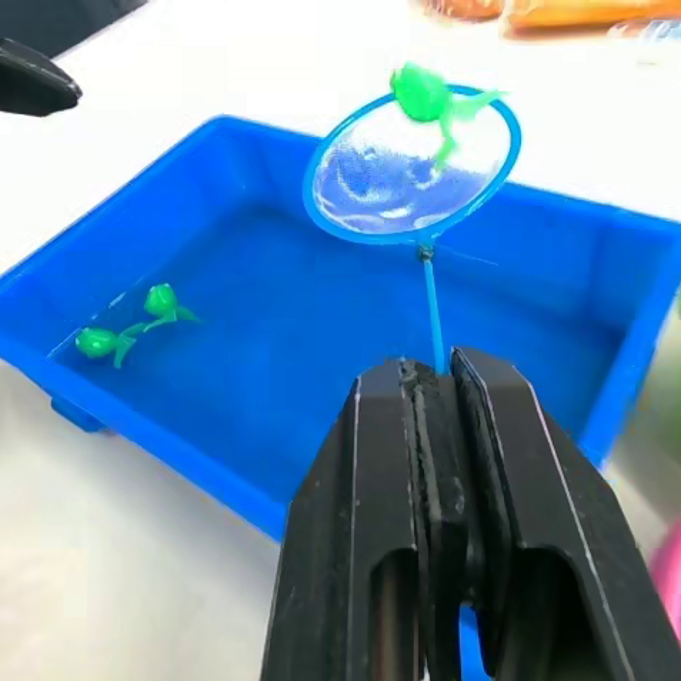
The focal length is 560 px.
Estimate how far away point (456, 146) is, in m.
0.191
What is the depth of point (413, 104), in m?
0.193
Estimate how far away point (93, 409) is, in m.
0.234
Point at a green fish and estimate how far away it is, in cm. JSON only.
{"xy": [424, 96], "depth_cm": 19.2}
